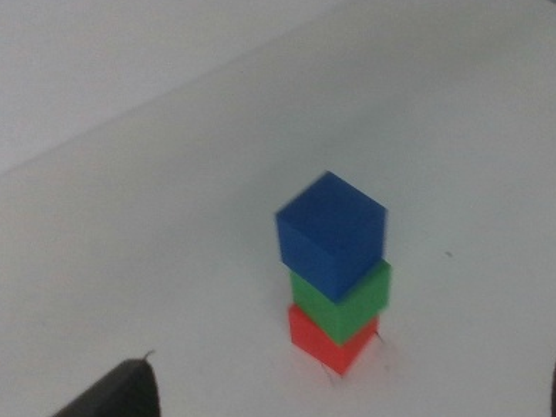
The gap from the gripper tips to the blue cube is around twenty-eight centimetres.
